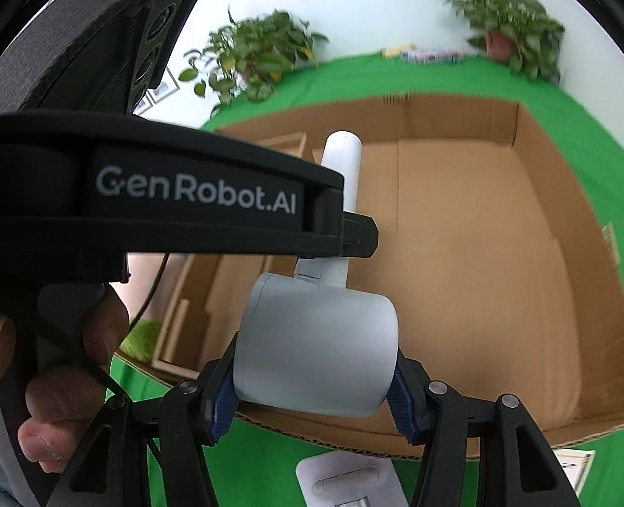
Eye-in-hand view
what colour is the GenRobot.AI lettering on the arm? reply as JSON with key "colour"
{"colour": "white"}

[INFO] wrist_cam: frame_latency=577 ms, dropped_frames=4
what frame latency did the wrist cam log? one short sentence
The logged frame latency was 577 ms.

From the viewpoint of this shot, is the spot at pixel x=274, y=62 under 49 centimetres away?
no

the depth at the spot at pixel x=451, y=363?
16.0 centimetres

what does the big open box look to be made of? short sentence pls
It looks to be made of brown cardboard.

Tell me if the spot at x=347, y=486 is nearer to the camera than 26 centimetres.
yes

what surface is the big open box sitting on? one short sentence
It's sitting on a bright green surface.

